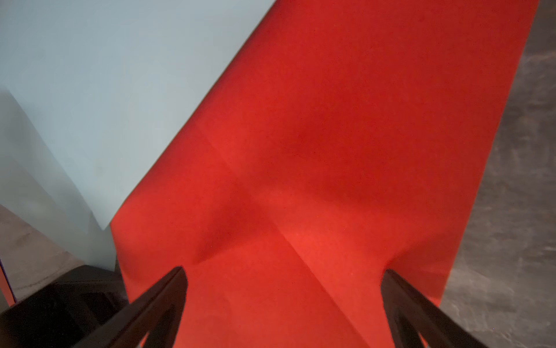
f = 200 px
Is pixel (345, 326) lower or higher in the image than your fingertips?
Lower.
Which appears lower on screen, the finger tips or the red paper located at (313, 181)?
The finger tips.
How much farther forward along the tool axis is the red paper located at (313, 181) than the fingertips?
0.9 cm.
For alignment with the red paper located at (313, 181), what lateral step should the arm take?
Right: 1.3 cm.
